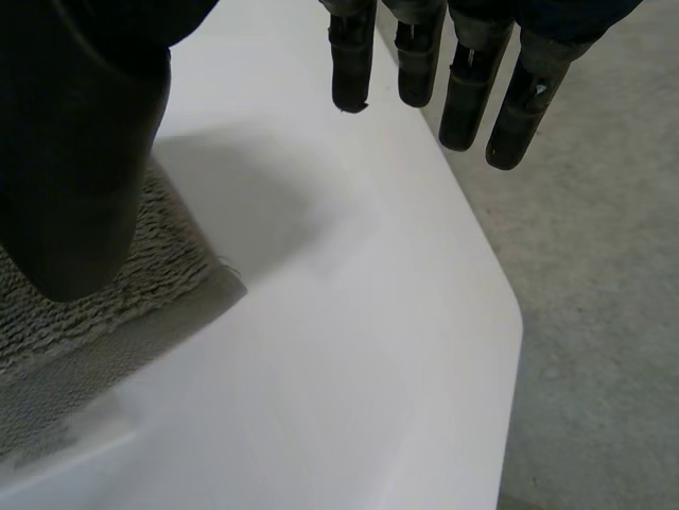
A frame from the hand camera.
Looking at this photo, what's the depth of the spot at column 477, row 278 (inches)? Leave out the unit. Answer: 19.2
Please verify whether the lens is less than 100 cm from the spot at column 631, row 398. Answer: yes
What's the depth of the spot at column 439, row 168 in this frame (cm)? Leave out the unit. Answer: 52.8
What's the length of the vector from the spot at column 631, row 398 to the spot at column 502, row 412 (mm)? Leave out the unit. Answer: 295
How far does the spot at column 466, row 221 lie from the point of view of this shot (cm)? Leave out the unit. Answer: 52.8
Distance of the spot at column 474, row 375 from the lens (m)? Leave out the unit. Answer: 0.390
